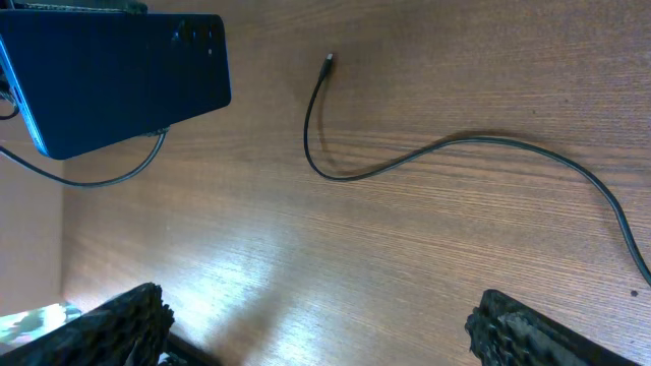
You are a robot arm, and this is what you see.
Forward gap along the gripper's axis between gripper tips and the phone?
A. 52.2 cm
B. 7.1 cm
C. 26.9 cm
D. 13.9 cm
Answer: D. 13.9 cm
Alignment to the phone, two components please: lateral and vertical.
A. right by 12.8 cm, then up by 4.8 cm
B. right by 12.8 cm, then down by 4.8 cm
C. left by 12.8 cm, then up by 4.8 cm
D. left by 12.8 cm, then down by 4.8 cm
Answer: C. left by 12.8 cm, then up by 4.8 cm
